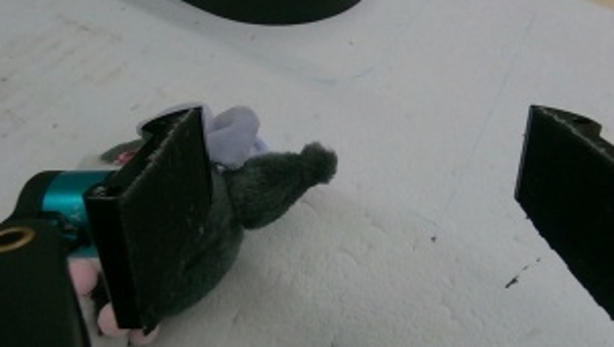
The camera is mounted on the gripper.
distance the plush toy at 247,185 and the point at 155,254
Options: 0.068 m | 0.035 m
Answer: 0.068 m
distance the point at 129,173 and the point at 183,122
Options: 0.022 m | 0.041 m | 0.011 m
Answer: 0.022 m
distance the point at 484,15 and the point at 177,59
Options: 0.101 m | 0.208 m | 0.430 m
Answer: 0.208 m
distance the point at 116,205 and the point at 419,98
Options: 0.144 m | 0.203 m
Answer: 0.203 m
From the viewpoint of this shot, is the point at 177,59 under 0.2 m away?
Options: No | Yes
Answer: No
